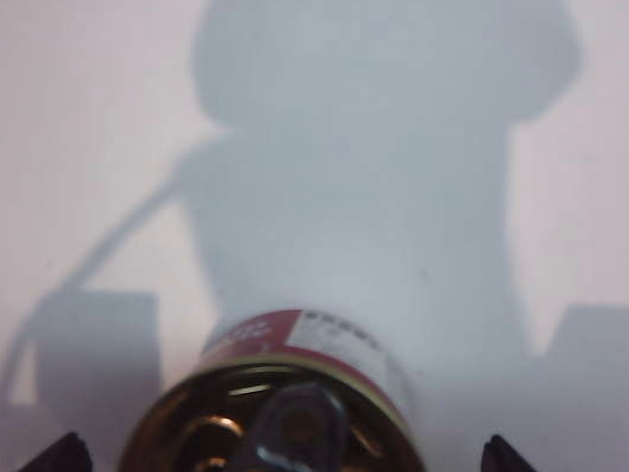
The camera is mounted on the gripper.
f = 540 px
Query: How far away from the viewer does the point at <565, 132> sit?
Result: 11.7 centimetres or so.
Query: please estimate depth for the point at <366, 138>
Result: Roughly 12.2 centimetres from the viewpoint.
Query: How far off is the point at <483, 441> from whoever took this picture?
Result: It's about 12.6 centimetres away.
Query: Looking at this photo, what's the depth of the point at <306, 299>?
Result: It's roughly 12.8 centimetres from the lens.
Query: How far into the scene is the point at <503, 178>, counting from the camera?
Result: Its depth is about 11.9 centimetres.
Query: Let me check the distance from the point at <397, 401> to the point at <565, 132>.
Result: Somewhere around 7.2 centimetres.
